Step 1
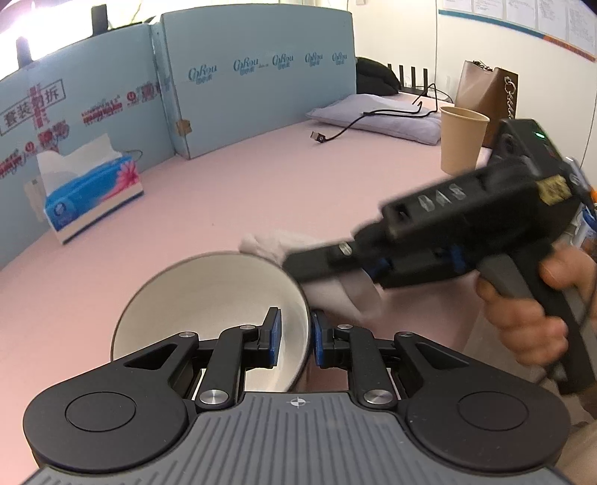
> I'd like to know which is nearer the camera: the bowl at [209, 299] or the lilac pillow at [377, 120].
The bowl.
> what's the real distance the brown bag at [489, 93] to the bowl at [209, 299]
595 mm.
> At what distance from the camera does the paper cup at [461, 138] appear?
314 mm.
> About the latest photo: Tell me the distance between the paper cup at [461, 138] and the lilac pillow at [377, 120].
211 mm.
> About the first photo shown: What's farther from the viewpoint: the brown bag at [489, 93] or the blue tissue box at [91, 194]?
The brown bag.
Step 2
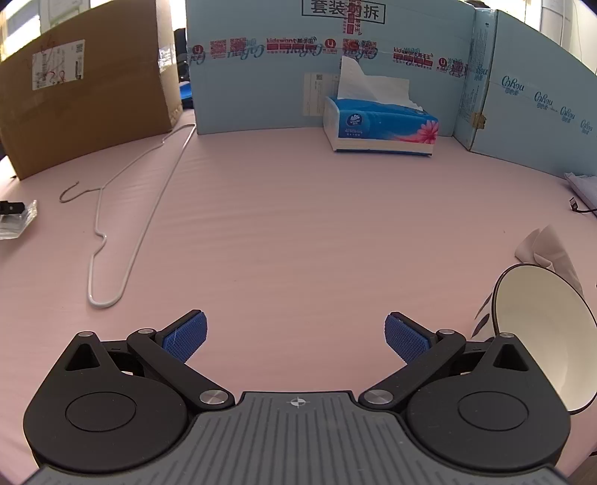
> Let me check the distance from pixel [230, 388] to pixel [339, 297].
98 mm.
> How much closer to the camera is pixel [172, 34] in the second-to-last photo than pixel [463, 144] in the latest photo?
115 mm.
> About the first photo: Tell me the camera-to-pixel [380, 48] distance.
1651 mm.
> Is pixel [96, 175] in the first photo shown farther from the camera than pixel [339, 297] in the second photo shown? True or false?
True.
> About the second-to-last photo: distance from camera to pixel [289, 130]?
539 mm.
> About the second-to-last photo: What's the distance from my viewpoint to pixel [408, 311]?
191 mm.
